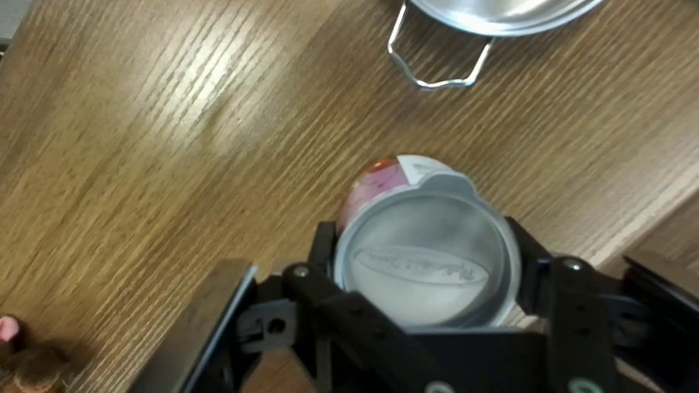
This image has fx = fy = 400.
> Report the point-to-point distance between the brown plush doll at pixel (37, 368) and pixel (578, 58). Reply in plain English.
I'd say 12.4 inches.
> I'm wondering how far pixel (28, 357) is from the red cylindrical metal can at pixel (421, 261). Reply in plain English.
9.0 inches
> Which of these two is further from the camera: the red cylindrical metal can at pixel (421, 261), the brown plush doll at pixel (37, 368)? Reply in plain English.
The brown plush doll lies farther out.
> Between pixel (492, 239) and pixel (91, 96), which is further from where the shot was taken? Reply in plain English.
Pixel (91, 96) lies farther out.
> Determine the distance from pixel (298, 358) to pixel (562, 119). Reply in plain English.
Looks like 6.1 inches.
